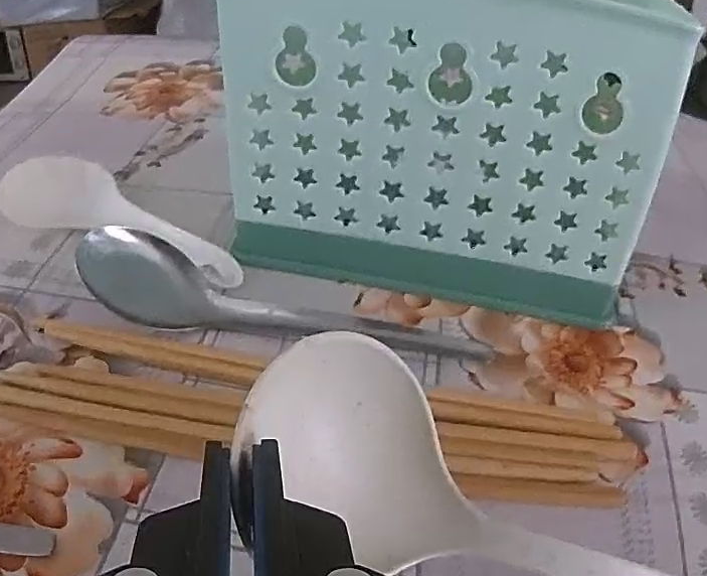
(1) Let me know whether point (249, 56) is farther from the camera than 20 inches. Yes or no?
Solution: No
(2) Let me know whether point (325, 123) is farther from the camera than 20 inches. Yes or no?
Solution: No
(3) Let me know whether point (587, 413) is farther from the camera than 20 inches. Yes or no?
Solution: No
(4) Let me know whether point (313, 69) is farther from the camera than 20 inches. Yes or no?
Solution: No
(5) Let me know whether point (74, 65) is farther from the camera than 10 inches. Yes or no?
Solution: Yes
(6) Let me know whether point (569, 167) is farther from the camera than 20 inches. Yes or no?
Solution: No
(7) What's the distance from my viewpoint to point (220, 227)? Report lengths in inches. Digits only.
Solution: 13.3
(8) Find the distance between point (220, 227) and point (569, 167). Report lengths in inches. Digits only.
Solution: 7.5
